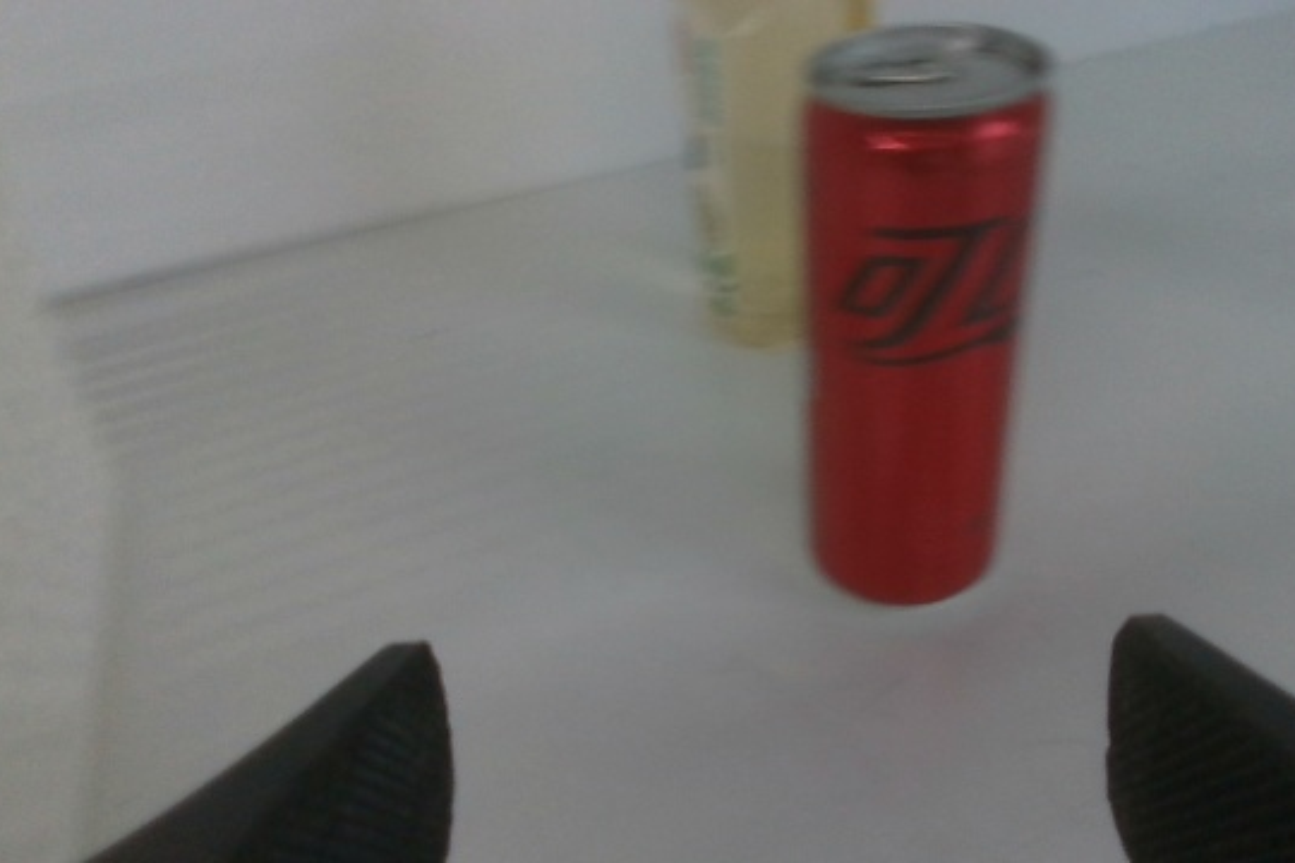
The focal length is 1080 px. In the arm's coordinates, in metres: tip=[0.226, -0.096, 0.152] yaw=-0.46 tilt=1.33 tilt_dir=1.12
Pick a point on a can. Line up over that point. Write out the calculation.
Can: pixel (926, 312)
Spot straight below the gripper: below the picture
Offset right in the picture ≈ 0.035 m
Offset up in the picture ≈ 0.131 m
Picture right, in the arm's axes = (cos(yaw), sin(yaw)) = (cos(-0.46), sin(-0.46)) = (0.896, -0.444)
Picture up, in the arm's axes = (-sin(yaw), cos(yaw)) = (0.444, 0.896)
Move = offset right · picture right + offset up · picture up = 0.035 · (0.896, -0.444) + 0.131 · (0.444, 0.896) = (0.090, 0.102) m
Goal = tip + move = (0.226, -0.096) + (0.090, 0.102) = (0.316, 0.006) m
Distance to move = √(0.090² + 0.102²) = 0.136 m
Already lined up (within 0.02 m)? 0.136 ≥ 0.02, so no
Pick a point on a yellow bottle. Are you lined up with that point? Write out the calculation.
Yellow bottle: pixel (749, 195)
Spot straight below the gripper: below the picture
Offset right in the picture ≈ -0.005 m
Offset up in the picture ≈ 0.288 m
Picture right, in the arm's axes = (cos(yaw), sin(yaw)) = (cos(-0.46), sin(-0.46)) = (0.896, -0.444)
Picture up, in the arm's axes = (-sin(yaw), cos(yaw)) = (0.444, 0.896)
Move = offset right · picture right + offset up · picture up = -0.005 · (0.896, -0.444) + 0.288 · (0.444, 0.896) = (0.123, 0.260) m
Goal = tip + move = (0.226, -0.096) + (0.123, 0.260) = (0.349, 0.164) m
Distance to move = √(0.123² + 0.260²) = 0.288 m
Lined up (within 0.02 m)? 0.288 ≥ 0.02, so no
